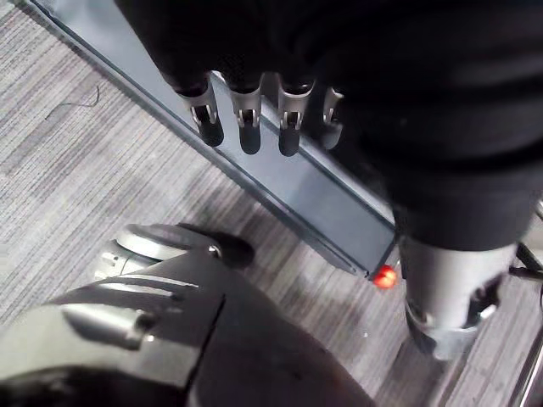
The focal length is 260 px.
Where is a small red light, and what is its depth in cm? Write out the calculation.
Location: (385, 279)
Opposite edges: (379, 287), (392, 268)
Size in pixels = √((392 - 379)² + (287 - 268)²) = 23 px
Physical size ≈ 5.2 cm
Depth = focal length · physical size / size in pixels = 260 · 5.2 / 23 = 58.8 cm
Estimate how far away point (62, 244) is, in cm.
51.0
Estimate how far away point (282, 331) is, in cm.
16.5
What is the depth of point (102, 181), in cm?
53.3
